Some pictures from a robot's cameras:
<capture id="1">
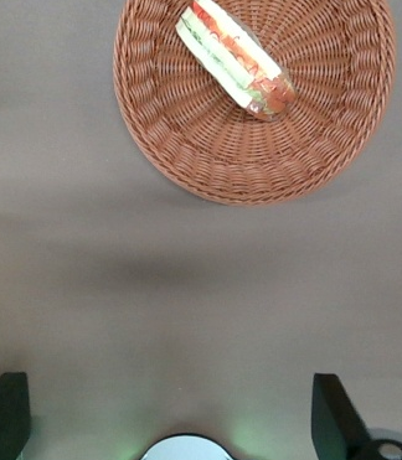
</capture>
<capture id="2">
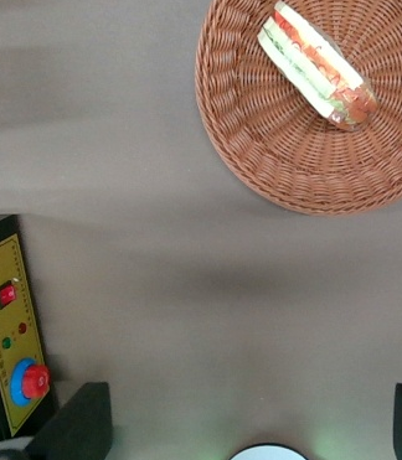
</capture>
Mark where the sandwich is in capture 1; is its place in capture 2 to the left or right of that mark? Right
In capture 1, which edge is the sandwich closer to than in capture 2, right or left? Left
